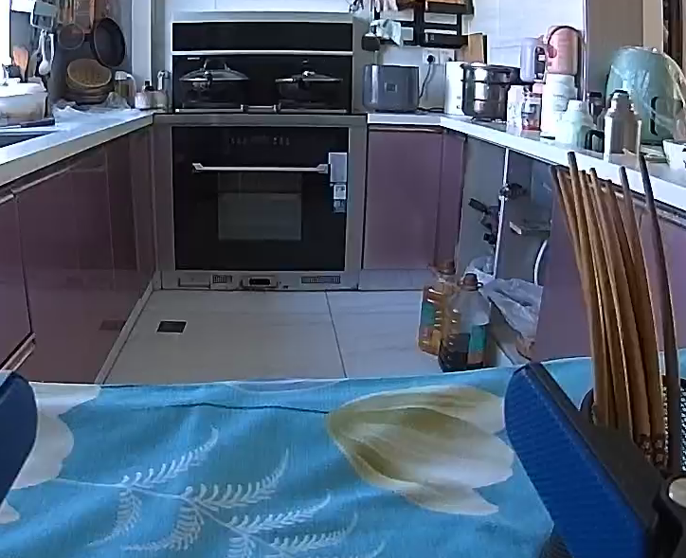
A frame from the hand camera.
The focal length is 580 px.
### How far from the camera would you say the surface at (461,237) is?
2.30 metres

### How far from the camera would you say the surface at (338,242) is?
2.57 metres

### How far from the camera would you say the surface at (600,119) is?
1.48 metres

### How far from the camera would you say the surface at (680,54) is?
3.06 metres

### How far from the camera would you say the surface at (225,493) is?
0.31 metres

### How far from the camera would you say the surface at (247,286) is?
2.60 metres

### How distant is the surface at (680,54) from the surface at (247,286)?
2.99 metres

